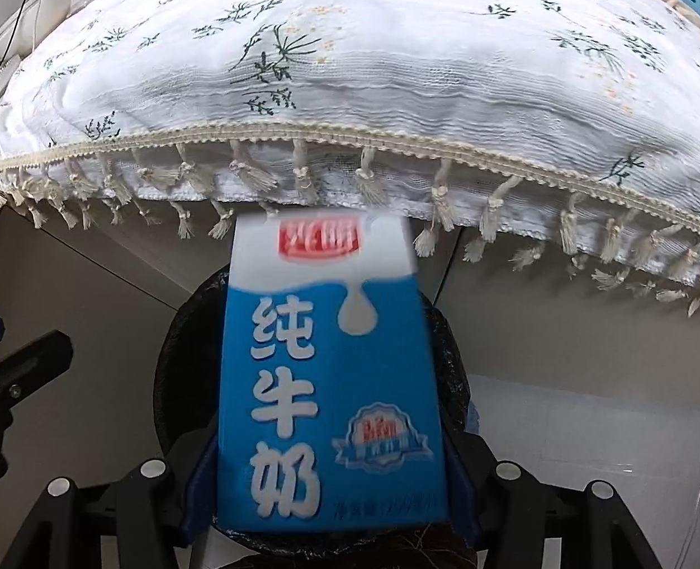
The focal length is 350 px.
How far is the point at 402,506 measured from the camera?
76 millimetres

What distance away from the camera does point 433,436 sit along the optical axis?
0.281ft

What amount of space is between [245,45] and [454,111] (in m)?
0.083

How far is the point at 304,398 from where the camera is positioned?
0.091 m

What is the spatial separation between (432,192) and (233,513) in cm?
14.1

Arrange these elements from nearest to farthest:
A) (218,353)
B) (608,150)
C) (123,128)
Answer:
(608,150), (123,128), (218,353)

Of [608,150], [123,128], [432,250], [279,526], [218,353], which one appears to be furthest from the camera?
[218,353]

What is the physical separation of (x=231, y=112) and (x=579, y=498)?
0.583ft

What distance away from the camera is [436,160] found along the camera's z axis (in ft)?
0.431

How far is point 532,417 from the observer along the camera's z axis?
0.766m

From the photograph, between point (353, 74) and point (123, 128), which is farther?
point (123, 128)

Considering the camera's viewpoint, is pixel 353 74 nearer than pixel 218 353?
Yes

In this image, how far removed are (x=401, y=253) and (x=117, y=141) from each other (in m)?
0.158

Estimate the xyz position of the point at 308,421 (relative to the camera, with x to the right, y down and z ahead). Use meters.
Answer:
(-0.011, 0.037, 0.088)

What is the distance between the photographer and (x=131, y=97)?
12.5cm

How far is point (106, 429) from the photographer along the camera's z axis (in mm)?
420

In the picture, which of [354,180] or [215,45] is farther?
[354,180]

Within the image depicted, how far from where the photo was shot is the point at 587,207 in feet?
0.418

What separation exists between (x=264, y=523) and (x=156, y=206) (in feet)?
0.662

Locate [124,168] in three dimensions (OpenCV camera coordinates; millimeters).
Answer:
(-130, -71, 162)

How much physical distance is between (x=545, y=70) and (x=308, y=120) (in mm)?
92

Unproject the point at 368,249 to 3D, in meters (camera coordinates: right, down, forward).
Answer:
(0.006, -0.012, 0.116)

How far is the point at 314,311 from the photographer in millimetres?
104
